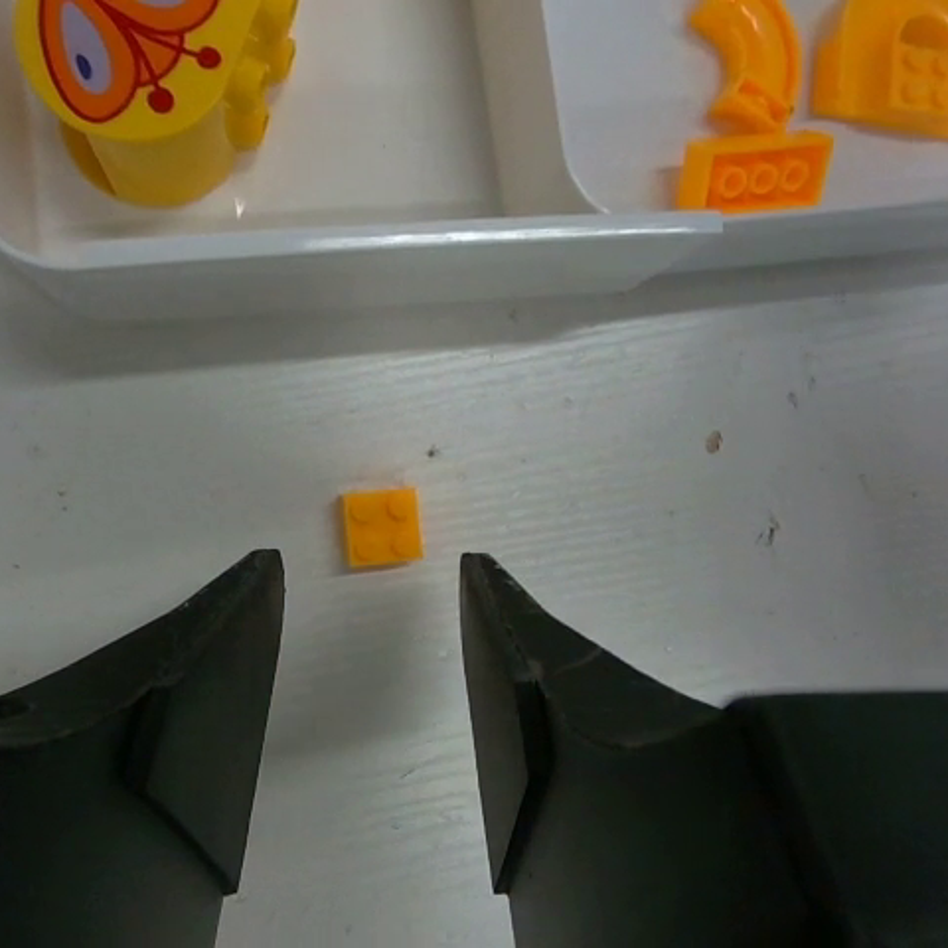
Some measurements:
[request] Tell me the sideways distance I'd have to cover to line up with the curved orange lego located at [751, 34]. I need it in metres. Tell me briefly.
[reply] 0.087m to the right, approximately.
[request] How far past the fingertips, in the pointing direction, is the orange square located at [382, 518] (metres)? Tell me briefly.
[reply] 0.021m.
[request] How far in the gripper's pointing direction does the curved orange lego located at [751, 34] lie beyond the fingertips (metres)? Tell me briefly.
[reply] Close to 0.116m.
